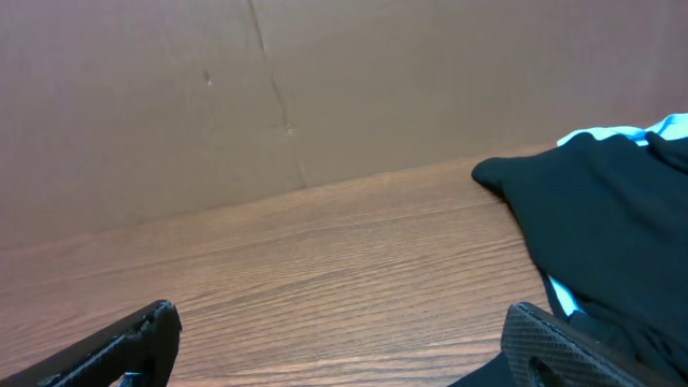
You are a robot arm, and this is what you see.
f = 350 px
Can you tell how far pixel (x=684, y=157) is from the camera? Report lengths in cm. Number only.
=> 41.6
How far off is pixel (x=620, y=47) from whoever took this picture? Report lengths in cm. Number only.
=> 54.0
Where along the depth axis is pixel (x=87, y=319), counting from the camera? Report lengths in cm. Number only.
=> 43.6
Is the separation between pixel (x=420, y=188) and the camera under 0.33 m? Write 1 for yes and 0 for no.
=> 0
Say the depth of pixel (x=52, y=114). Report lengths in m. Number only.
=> 0.583
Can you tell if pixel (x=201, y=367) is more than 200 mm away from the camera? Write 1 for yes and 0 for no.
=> 1
